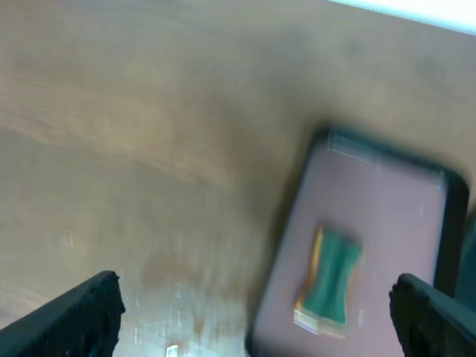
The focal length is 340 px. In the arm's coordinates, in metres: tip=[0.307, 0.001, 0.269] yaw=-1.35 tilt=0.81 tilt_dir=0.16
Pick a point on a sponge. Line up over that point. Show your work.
Sponge: at (319, 306)
Where the gripper would land: (238, 294)
Gap right in the picture ≈ 0.086 m
Gap up in the picture ≈ -0.011 m
Picture right, in the arm's axes = (cos(yaw), sin(yaw)) = (cos(-1.35), sin(-1.35)) = (0.219, -0.976)
Picture up, in the arm's axes = (-sin(yaw), cos(yaw)) = (0.976, 0.219)
Move = gap right · picture right + gap up · picture up = 0.086 · (0.219, -0.976) + (-0.011) · (0.976, 0.219) = (0.008, -0.086) m
New position = tip + move = (0.307, 0.001) + (0.008, -0.086) = (0.315, -0.085) m
Length of the move = √(0.008² + (-0.086)²) = 0.086 m
Lined up before moving (within 0.02 m)? 0.086 ≥ 0.02, so no
